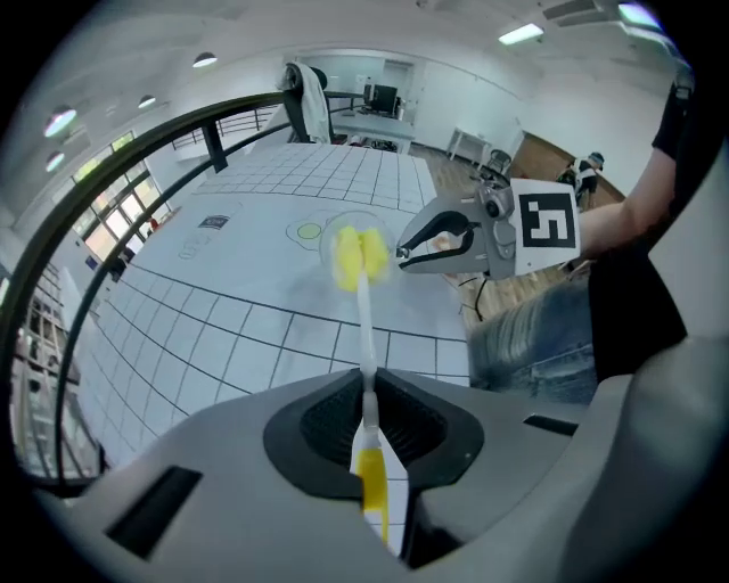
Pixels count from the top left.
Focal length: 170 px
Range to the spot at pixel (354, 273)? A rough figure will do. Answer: 6 inches
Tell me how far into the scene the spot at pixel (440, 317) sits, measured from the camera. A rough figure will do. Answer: 10 inches
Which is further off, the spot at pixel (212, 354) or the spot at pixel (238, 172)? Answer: the spot at pixel (238, 172)
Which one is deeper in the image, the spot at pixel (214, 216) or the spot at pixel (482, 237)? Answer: the spot at pixel (214, 216)
